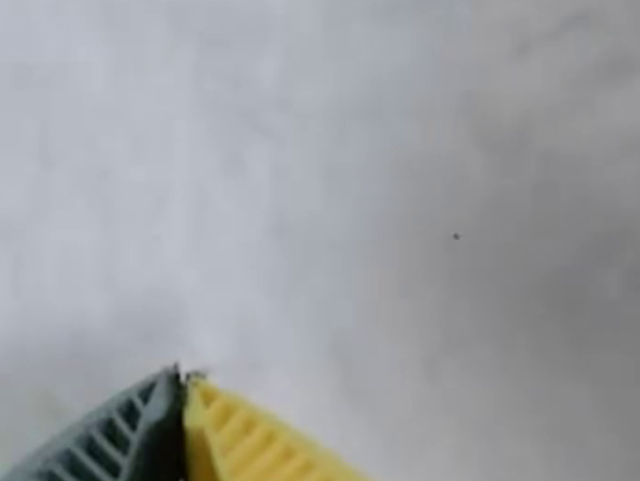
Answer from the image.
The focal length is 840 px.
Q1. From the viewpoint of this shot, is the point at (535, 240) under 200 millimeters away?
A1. Yes

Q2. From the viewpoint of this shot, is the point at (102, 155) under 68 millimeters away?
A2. No

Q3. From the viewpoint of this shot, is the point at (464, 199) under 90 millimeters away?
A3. No

